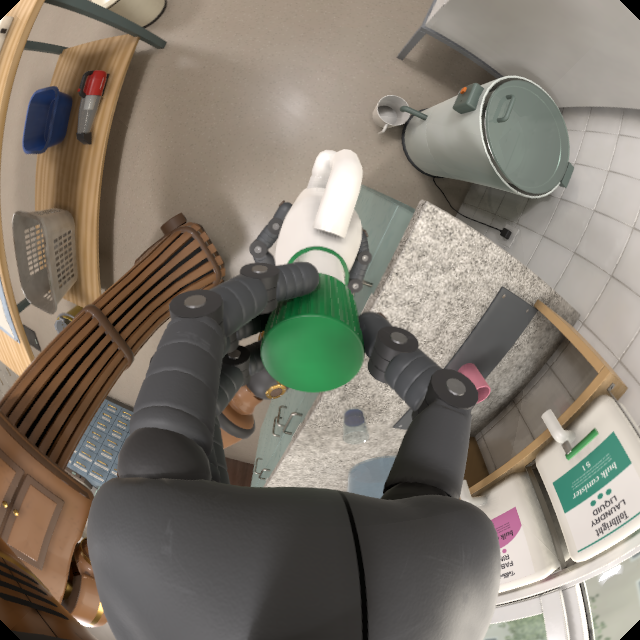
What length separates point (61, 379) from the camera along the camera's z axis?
17.74 inches

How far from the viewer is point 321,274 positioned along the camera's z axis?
138 mm

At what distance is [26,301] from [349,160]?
2122mm

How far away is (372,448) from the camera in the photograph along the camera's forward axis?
0.704 m

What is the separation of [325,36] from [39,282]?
2.075m

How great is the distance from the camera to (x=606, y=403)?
8.91 inches

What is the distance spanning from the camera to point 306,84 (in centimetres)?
85.2

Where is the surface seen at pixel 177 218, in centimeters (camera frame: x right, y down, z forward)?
(-68.8, -49.0, 108.4)

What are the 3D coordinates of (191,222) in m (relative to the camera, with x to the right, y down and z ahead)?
(-0.625, -0.474, 1.122)

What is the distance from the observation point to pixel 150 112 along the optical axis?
853mm

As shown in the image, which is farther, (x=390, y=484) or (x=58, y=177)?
(x=58, y=177)

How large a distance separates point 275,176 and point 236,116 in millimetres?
367

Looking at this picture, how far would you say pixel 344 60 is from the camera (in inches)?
30.61

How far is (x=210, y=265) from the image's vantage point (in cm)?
104.7

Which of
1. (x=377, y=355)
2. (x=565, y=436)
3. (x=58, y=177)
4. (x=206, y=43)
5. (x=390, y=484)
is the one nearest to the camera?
(x=390, y=484)

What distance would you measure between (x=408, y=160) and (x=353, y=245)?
113.3cm

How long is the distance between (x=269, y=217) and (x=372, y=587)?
1.329 meters

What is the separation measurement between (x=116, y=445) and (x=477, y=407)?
104.43 inches

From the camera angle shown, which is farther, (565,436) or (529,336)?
(529,336)

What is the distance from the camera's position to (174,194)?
1.117 meters

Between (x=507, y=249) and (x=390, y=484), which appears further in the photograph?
(x=507, y=249)

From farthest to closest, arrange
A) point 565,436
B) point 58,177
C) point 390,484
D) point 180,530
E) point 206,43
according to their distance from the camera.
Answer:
point 58,177, point 206,43, point 565,436, point 390,484, point 180,530

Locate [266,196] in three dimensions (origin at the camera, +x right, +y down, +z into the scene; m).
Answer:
(-0.256, -0.590, 1.152)
